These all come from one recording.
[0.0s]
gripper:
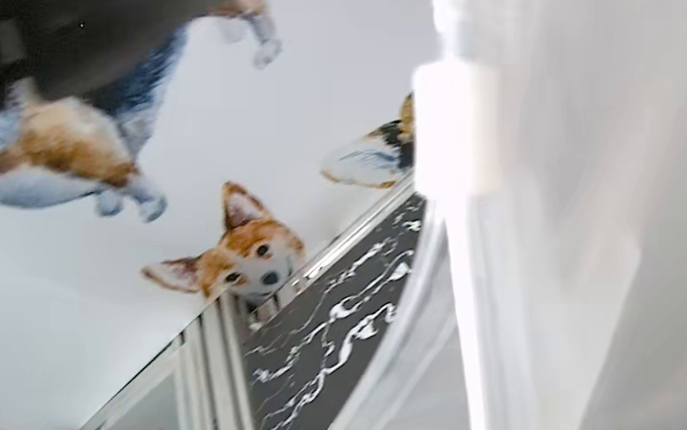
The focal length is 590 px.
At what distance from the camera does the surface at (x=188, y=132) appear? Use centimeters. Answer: 62.9 cm
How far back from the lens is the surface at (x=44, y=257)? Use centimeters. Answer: 67.5 cm
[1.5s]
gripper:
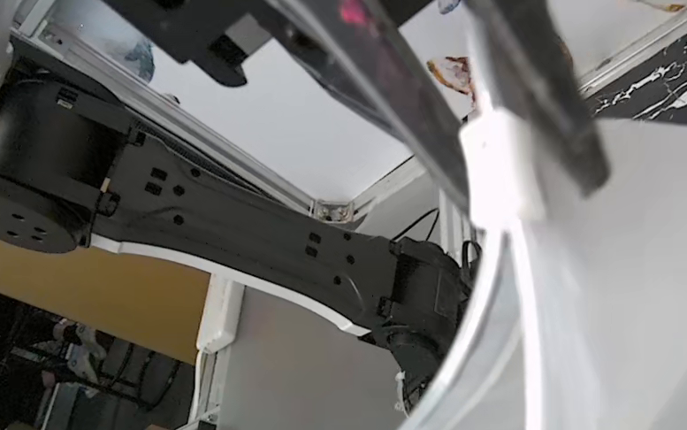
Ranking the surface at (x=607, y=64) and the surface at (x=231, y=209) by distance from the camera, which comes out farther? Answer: the surface at (x=607, y=64)
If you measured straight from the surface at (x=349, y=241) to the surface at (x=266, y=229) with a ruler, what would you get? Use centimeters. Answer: 5.9 cm
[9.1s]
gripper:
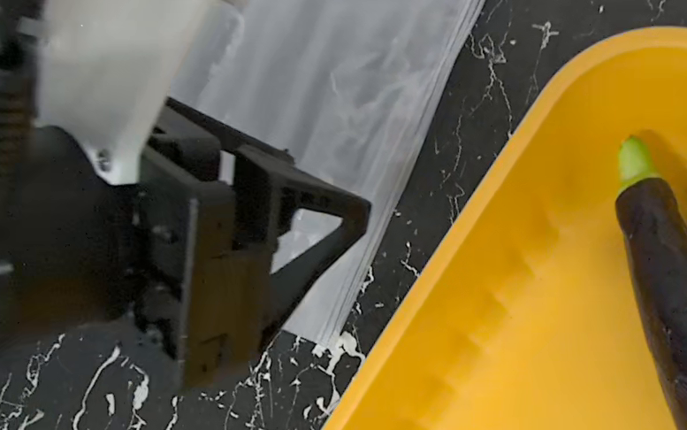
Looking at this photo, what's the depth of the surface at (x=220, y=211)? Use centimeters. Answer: 17.2 cm
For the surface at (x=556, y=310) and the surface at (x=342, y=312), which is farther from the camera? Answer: the surface at (x=342, y=312)
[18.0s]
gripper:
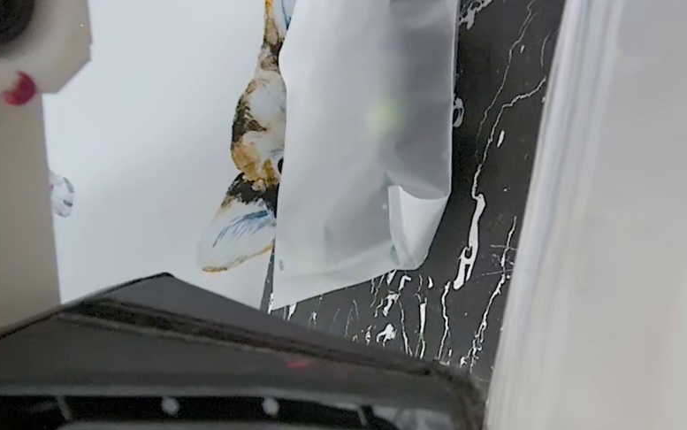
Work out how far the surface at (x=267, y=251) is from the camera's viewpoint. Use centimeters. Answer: 69.3 cm
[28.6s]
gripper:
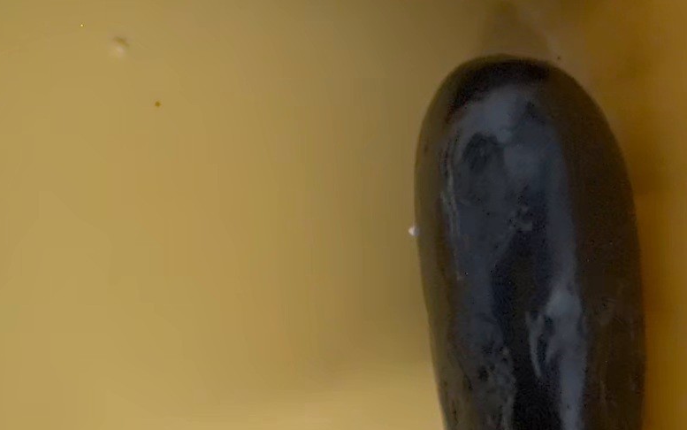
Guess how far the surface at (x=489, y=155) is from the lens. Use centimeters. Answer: 9.0 cm
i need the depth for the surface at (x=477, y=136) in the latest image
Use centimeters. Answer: 9.1 cm
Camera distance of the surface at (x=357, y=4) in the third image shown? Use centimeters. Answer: 38.9 cm
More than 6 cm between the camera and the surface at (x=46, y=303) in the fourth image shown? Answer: yes
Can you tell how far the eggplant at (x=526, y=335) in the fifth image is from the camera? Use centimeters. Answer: 8.7 cm
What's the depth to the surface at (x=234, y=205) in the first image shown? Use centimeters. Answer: 68.9 cm
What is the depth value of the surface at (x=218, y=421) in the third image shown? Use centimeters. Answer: 33.3 cm
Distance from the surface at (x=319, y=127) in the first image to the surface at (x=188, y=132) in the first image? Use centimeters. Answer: 12.4 cm
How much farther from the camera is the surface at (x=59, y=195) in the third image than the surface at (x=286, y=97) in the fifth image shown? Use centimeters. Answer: 3.7 cm
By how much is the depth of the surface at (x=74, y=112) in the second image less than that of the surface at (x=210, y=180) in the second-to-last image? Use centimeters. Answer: 26.6 cm
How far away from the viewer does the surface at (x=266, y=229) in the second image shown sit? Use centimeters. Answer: 41.8 cm
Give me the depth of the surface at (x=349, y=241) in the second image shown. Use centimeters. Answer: 44.0 cm
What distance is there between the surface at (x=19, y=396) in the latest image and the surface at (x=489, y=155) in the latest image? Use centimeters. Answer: 12.0 cm
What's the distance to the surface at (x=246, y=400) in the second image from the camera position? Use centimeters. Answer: 85.4 cm
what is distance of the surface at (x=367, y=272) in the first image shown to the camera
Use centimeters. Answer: 60.8 cm
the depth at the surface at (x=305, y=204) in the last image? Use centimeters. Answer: 13.5 cm
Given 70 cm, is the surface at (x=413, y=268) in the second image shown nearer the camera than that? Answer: yes
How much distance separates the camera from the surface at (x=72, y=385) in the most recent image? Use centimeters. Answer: 14.7 cm
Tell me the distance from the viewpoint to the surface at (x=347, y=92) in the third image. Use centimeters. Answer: 36.9 cm
